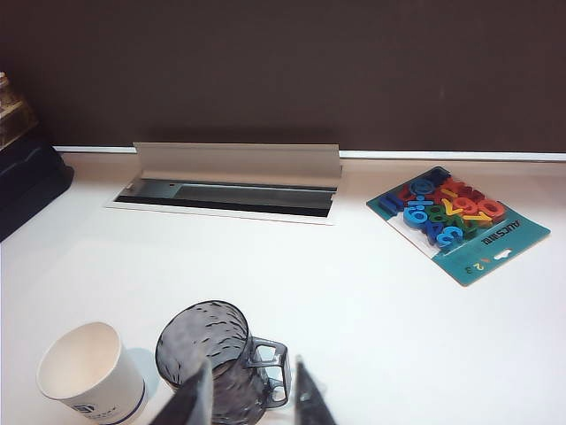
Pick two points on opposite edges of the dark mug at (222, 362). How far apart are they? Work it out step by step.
True size ≈ 12.3 cm
Opposite edges: (171, 320), (276, 406)
Size in the image = √((276 - 171)² + (406 - 320)²) = 136 px
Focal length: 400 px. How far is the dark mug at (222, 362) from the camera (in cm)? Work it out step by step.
Depth = focal length × true size / size in the image = 400 × 12.3 / 136 = 36.2 cm
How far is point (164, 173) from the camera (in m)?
0.721
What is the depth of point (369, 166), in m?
0.625
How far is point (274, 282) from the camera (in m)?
0.483
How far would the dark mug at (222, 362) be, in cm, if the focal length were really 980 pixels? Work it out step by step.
Depth = focal length × true size / size in the image = 980 × 12.3 / 136 = 88.6 cm
